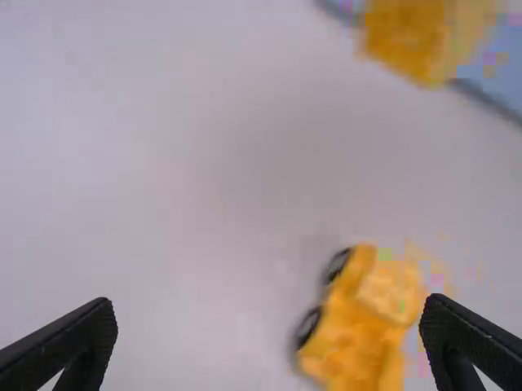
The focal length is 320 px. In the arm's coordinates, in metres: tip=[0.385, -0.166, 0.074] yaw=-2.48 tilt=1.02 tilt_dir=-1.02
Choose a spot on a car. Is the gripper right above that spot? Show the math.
Car: at (348, 338)
Where the gripper would land: (236, 354)
Gap right in the picture: about 0.064 m
Gap up in the picture: about 0.007 m
Picture right, in the arm's axes = (cos(yaw), sin(yaw)) = (cos(-2.48), sin(-2.48)) = (-0.789, -0.614)
Picture up, in the arm's axes = (-sin(yaw), cos(yaw)) = (0.614, -0.789)
Move = gap right * picture right + gap up * picture up = 0.064 * (-0.789, -0.614) + 0.007 * (0.614, -0.789) = (-0.046, -0.045) m
Goal = tip + move = (0.385, -0.166) + (-0.046, -0.045) = (0.339, -0.211) m
Length of the move = sqrt((-0.046)^2 + (-0.045)^2) = 0.064 m
Lined up (within 0.02 m)? 0.064 >= 0.02, so no
